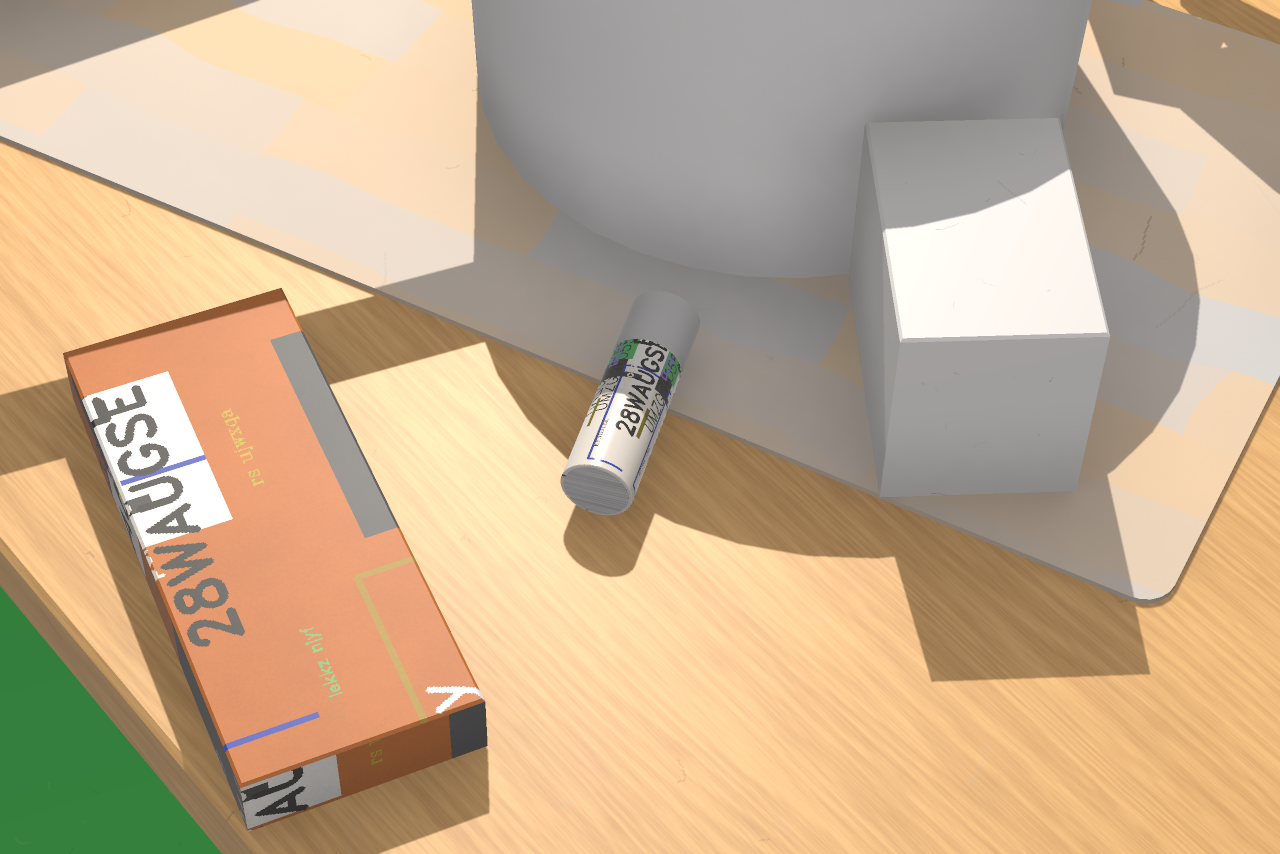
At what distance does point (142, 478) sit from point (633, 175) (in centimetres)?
17.3

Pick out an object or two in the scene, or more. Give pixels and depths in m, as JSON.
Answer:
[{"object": "battery", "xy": [630, 404], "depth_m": 0.727}]

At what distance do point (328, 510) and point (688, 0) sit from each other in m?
0.170

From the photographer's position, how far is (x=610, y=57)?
74.1 cm

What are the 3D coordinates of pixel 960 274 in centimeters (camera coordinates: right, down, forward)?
(8.6, -4.1, 69.9)

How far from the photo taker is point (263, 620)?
0.677 metres

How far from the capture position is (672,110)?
2.442 feet

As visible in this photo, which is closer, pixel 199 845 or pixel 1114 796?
pixel 1114 796

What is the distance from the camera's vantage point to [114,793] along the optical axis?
5.201 ft

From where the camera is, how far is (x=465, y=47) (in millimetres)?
856

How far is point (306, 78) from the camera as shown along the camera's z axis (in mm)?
845

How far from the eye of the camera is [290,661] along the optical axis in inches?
26.32

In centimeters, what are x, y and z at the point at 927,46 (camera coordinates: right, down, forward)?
(8.0, -10.6, 72.5)

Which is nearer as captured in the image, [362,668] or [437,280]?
[362,668]

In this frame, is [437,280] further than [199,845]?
No

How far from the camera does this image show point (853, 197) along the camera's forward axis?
0.765 metres

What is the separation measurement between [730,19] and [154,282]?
20.0 centimetres

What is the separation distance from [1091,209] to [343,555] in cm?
27.0
